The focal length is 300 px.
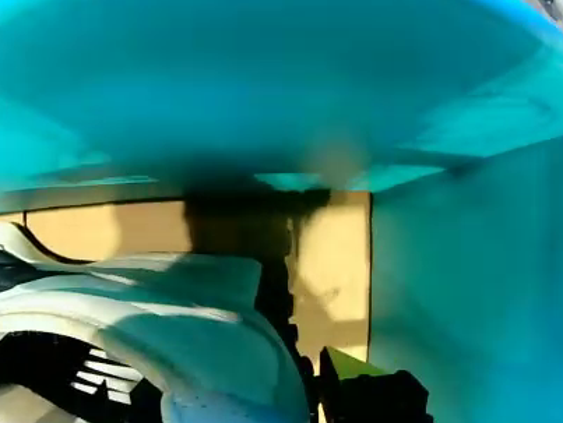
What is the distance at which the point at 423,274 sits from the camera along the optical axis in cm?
10.6

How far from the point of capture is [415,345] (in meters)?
0.107

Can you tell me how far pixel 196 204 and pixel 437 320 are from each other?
0.400 ft

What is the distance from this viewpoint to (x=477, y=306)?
74 millimetres

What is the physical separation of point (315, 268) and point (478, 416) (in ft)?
0.347

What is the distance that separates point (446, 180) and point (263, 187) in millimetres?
77

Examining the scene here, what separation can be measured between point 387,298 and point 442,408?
0.062 metres

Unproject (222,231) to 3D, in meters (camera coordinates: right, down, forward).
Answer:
(-0.029, 0.010, 0.146)

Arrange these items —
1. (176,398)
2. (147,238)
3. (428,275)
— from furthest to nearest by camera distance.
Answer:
(147,238)
(428,275)
(176,398)

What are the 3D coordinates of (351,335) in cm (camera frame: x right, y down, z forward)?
(3.9, 6.8, 14.9)

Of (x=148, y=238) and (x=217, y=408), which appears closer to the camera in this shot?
(x=217, y=408)

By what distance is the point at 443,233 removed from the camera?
0.312 feet

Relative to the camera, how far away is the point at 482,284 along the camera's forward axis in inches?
2.87

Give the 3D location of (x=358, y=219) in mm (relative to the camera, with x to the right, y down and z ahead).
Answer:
(41, 4, 154)

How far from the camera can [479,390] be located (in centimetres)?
6.4

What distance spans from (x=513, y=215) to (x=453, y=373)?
0.058m

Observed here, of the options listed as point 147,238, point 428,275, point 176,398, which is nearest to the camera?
point 176,398

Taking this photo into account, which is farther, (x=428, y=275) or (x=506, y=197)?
(x=428, y=275)

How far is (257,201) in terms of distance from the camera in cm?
14.9

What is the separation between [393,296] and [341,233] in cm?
4.3

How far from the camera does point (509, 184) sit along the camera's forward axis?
64mm

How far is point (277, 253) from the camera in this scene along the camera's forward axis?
14.8cm

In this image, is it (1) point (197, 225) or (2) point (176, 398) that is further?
(1) point (197, 225)
